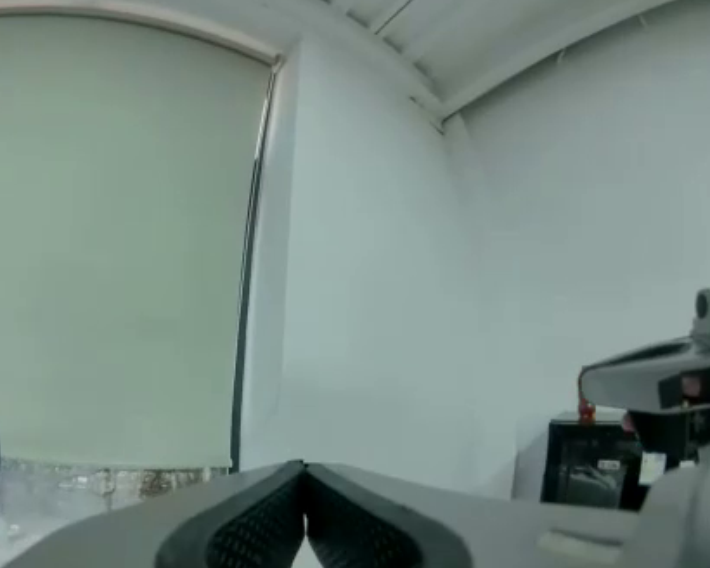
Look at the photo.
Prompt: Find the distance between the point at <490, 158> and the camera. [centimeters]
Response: 143.5 cm

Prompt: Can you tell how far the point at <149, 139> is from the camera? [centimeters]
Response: 64.2 cm

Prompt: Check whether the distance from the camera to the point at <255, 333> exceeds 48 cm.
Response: yes

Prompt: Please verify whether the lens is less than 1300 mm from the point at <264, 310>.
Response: yes

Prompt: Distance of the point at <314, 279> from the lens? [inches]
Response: 24.3 in

